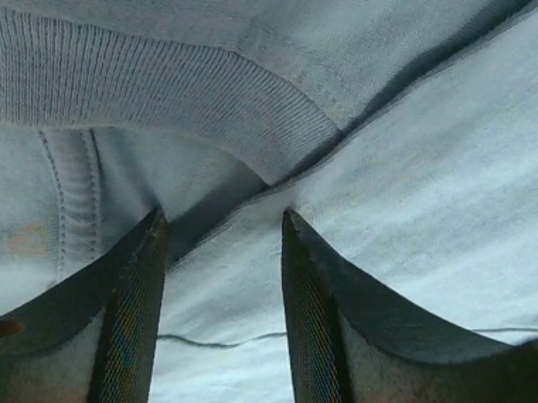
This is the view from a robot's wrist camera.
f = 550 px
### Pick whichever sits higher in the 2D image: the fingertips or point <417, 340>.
The fingertips

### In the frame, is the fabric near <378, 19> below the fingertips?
No

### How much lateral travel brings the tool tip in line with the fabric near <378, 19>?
Right by 0.030 meters

